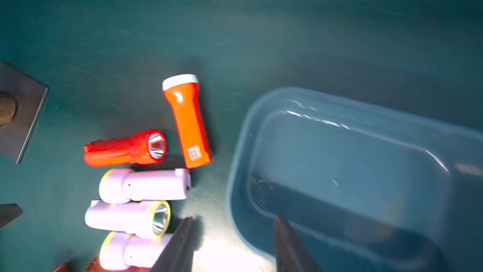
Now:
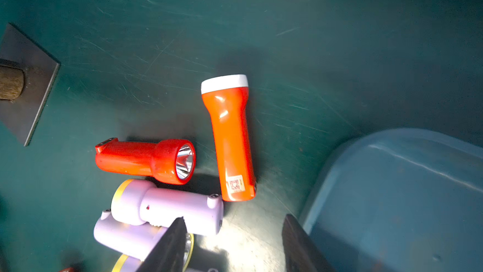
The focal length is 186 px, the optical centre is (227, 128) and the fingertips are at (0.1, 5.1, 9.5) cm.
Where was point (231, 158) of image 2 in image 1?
[189, 134]
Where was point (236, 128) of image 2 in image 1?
[191, 112]
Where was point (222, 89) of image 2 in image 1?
[178, 85]
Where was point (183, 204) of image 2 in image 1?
[157, 177]
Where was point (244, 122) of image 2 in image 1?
[197, 108]
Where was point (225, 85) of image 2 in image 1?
[180, 81]
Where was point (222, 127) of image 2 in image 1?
[180, 111]
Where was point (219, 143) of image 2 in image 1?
[180, 125]
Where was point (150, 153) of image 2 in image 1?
[128, 143]
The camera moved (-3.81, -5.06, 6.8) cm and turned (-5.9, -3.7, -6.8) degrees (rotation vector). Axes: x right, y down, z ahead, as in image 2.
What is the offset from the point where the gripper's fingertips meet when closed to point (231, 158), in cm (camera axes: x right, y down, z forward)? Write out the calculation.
In image 1: (189, 134)
Lens distortion: small
Corrected for the turn = (189, 134) rotated by (5.9, 3.7, 6.8) degrees = (202, 111)
Parallax in y = 111 - 158 = -47 px
Pixels from centre = 111 - 128 = -17 px
Depth = (focal length · move down - pixels from centre · move ahead) / parallax = (186 · (-5.06) - (-17) · 6.8) / (-47) = (-941.16 - (-115.6)) / (-47) = -825.56 / (-47) = 17.6 cm
Right of the camera ≈ 0.4 cm
Down from the camera ≈ 2.6 cm
Offset = (right, down, depth) - fingertips = (0.4, 2.6, 17.6) - (0.1, 5.1, 9.5) = (0.3, -2.5, 8.1) cm
Would the fingertips close on that exact spot? no
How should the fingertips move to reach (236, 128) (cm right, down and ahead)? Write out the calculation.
In image 1: (191, 112)
Lens distortion: small
Corrected for the turn = (191, 112) rotated by (5.9, 3.7, 6.8) degrees = (206, 89)
Parallax in y = 89 - 128 = -39 px
Pixels from centre = 89 - 128 = -39 px
Depth = (focal length · move down - pixels from centre · move ahead) / parallax = (186 · (-5.06) - (-39) · 6.8) / (-39) = (-941.16 - (-265.2)) / (-39) = -675.96 / (-39) = 17.3 cm
Right of the camera = (x - centre x) · depth / focal length = (236 - 227) · 17.3 / 186 = 0.8 cm
Down from the camera = (y - centre y) · depth / focal length = (128 - 128) · 17.3 / 186 = 0.0 cm
Offset = (right, down, depth) - fingertips = (0.8, 0.0, 17.3) - (0.1, 5.1, 9.5) = (0.7, -5.1, 7.8) cm
Would the fingertips close on that exact spot? no
